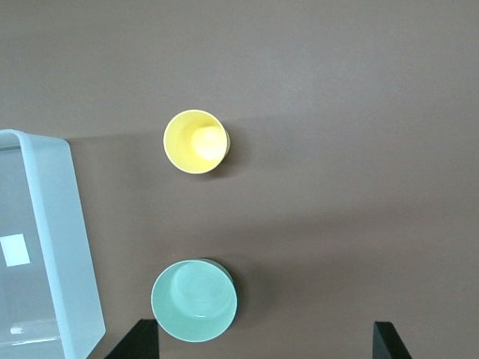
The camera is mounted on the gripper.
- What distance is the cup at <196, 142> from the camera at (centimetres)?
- 51.0 cm.
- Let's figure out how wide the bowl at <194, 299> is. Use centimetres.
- 12.2 cm.
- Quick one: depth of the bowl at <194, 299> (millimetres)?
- 544 mm.
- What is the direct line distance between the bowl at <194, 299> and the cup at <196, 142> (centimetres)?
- 23.5 cm.
